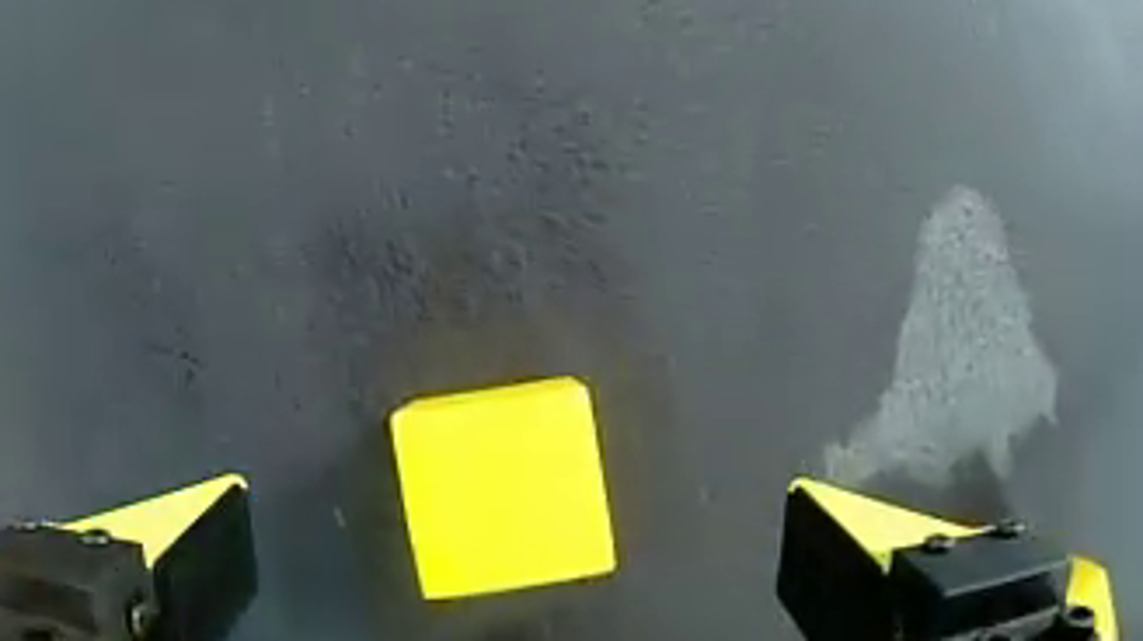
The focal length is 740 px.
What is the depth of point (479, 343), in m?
0.137
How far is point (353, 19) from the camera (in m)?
0.147
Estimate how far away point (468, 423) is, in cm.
10.7
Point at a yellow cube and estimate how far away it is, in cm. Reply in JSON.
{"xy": [500, 468], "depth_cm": 10.6}
